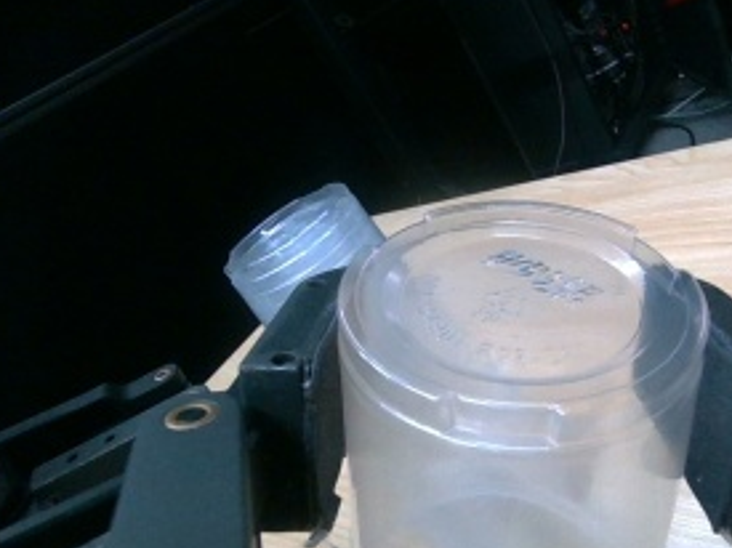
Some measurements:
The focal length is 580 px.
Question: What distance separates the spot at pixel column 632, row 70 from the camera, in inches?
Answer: The spot at pixel column 632, row 70 sits about 69.7 inches away.

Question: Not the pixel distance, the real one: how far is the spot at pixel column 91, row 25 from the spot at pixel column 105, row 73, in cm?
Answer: It comes to 11.1 centimeters.

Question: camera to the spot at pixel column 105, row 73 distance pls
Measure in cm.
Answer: The camera is 116.9 centimeters from the spot at pixel column 105, row 73.

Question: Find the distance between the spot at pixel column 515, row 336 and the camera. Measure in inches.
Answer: Close to 3.0 inches.

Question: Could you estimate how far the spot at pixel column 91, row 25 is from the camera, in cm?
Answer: I'd say 119.9 centimeters.

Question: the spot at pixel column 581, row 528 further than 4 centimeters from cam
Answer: yes

